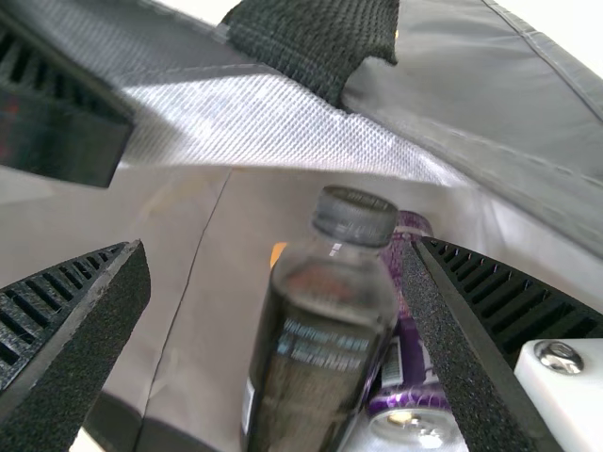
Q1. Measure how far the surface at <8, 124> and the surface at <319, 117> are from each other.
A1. 8.1 centimetres.

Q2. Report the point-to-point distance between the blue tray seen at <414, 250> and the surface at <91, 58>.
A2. Not in the image.

